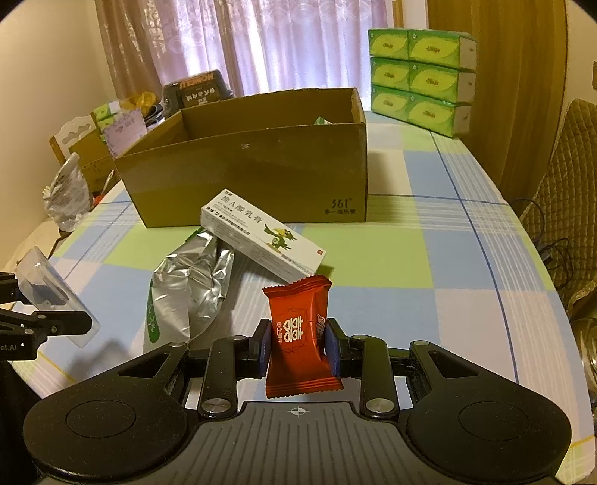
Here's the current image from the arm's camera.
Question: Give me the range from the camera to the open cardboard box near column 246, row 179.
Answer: 0.356 m

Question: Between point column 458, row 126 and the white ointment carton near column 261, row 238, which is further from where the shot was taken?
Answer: Point column 458, row 126

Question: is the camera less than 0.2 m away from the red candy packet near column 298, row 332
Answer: Yes

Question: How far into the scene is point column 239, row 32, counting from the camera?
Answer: 1.285 m

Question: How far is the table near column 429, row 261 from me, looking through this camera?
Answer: 0.314 m

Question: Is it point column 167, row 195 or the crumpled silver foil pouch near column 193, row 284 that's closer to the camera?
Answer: The crumpled silver foil pouch near column 193, row 284

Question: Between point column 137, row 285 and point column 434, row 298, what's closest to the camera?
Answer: Point column 434, row 298

